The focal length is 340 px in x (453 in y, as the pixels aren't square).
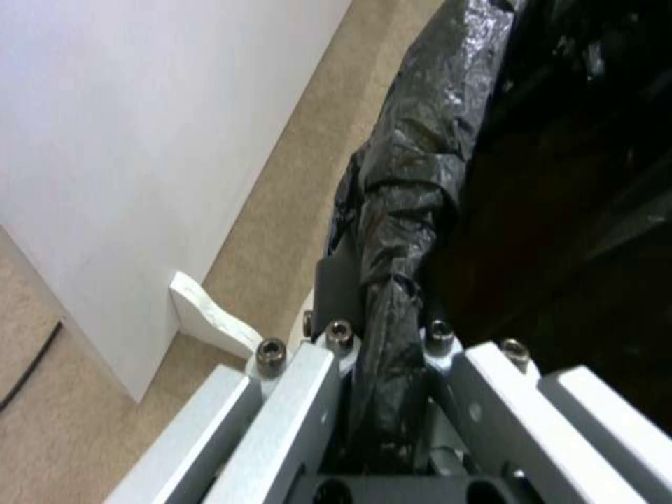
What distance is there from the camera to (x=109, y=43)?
0.274m

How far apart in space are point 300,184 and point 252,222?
0.129 metres

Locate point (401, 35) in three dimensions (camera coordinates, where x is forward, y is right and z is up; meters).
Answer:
(1.090, 0.210, 0.517)

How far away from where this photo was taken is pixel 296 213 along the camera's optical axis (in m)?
0.700

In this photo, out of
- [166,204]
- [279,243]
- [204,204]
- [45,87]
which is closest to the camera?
[45,87]

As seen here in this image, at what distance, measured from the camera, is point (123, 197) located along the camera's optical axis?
337 mm

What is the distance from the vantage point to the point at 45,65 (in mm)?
231

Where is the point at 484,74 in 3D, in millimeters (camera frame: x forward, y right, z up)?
(126, 55, 49)

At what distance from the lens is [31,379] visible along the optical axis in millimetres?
487

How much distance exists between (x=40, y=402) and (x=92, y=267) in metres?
0.281

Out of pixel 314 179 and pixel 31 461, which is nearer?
pixel 31 461

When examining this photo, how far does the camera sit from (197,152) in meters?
0.448

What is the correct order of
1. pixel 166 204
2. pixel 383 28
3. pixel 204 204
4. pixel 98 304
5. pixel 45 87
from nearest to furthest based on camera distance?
pixel 45 87
pixel 98 304
pixel 166 204
pixel 204 204
pixel 383 28

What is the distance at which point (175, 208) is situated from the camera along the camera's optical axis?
433mm

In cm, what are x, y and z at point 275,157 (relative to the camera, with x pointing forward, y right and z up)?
(75.8, -13.3, 15.6)

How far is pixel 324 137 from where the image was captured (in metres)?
0.817

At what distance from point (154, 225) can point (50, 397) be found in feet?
0.902

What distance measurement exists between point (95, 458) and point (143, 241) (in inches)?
9.90

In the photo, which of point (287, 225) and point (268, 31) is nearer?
point (268, 31)

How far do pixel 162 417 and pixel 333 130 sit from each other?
580mm

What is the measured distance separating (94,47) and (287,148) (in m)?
0.524

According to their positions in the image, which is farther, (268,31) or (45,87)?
(268,31)

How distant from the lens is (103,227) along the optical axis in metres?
0.322
